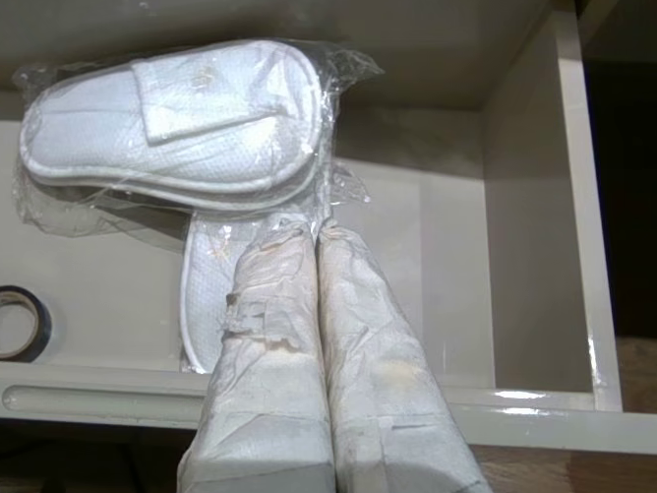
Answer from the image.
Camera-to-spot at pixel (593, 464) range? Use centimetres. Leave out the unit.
84.1

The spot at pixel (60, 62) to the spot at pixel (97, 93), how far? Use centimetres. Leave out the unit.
7.9

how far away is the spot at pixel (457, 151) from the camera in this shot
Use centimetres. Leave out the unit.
52.5

